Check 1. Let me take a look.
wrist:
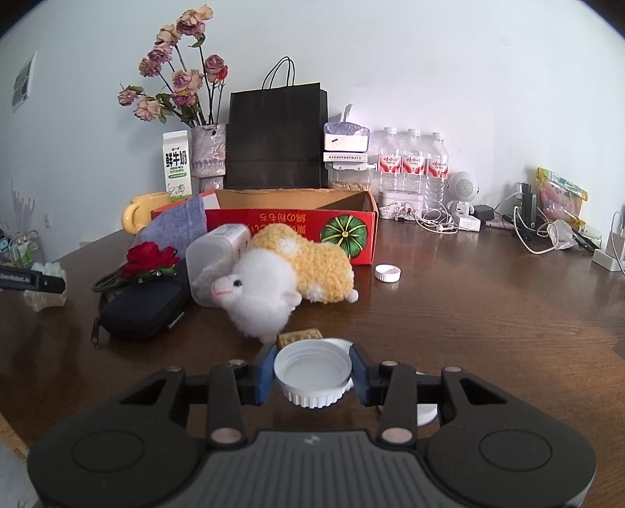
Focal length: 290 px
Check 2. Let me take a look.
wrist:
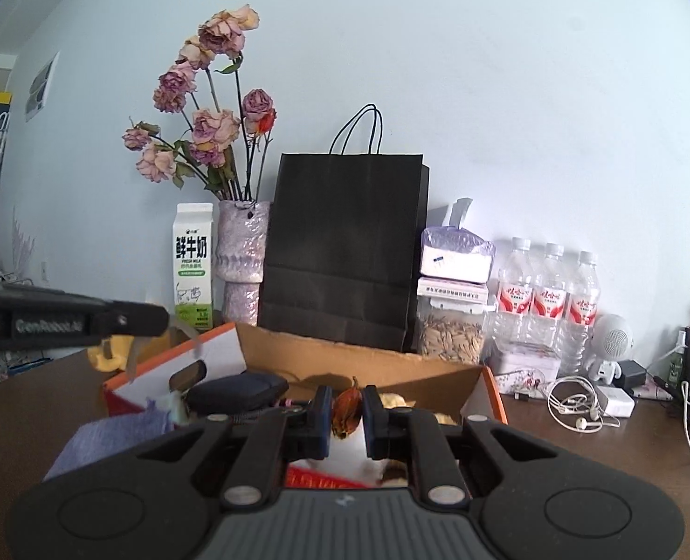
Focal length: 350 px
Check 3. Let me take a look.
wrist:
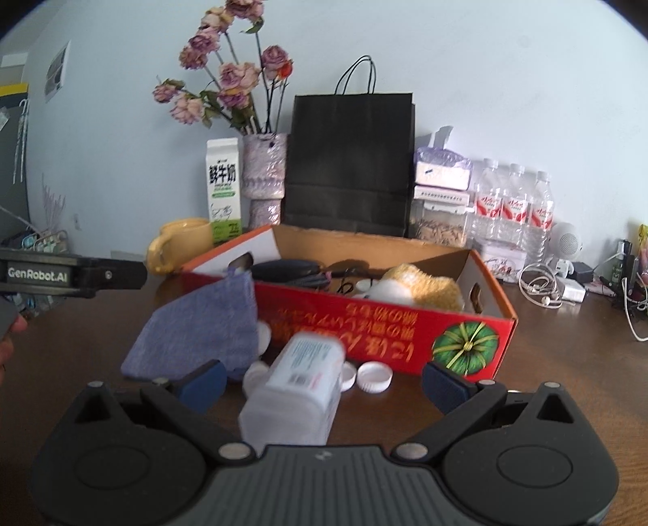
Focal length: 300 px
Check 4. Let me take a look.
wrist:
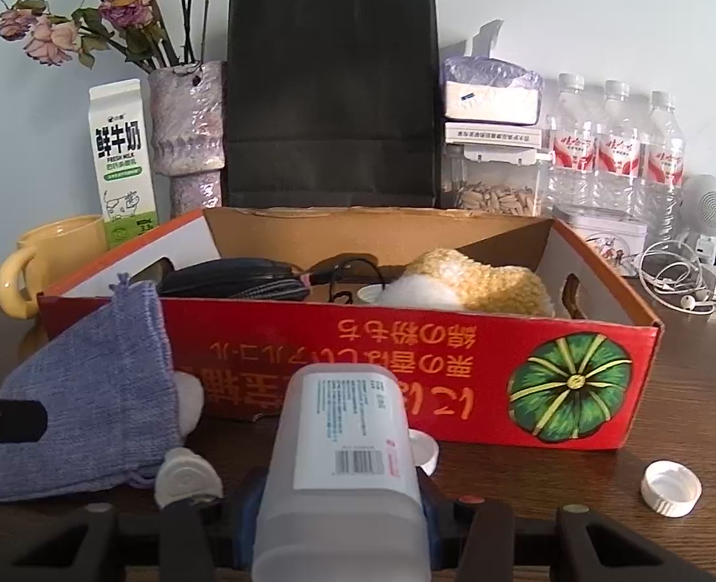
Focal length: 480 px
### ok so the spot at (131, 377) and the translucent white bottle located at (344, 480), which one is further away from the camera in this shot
The spot at (131, 377), I'd say.

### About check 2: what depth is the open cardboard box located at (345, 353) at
Roughly 40.8 cm from the viewpoint.

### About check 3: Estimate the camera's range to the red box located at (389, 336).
Looks like 25.0 cm.

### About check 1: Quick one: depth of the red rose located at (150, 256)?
Roughly 24.6 cm from the viewpoint.

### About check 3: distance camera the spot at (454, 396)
Roughly 9.8 cm.

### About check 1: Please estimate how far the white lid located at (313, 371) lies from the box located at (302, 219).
They're about 25.5 cm apart.

